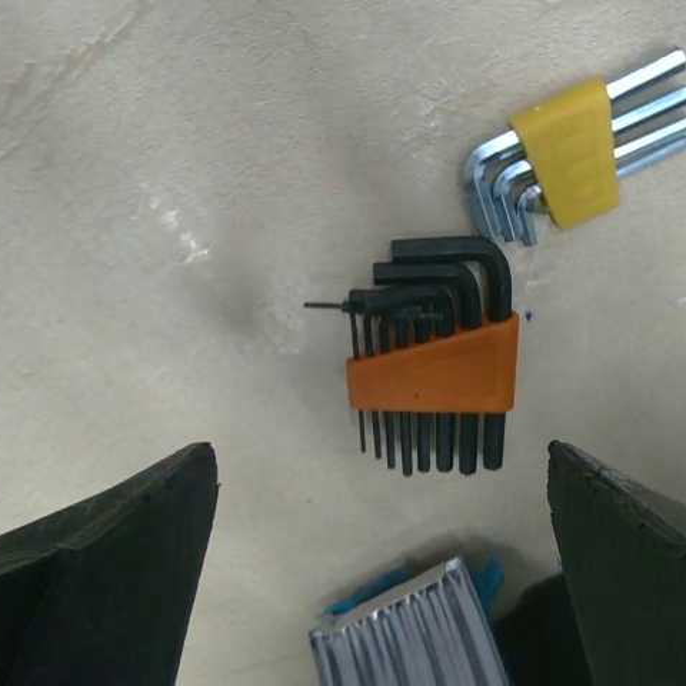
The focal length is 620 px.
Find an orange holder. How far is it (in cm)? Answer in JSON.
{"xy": [433, 369], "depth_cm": 17.6}
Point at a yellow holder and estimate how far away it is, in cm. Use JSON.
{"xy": [572, 150], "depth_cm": 15.2}
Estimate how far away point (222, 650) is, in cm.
24.4
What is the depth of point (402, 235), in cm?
16.7
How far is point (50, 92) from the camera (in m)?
0.145
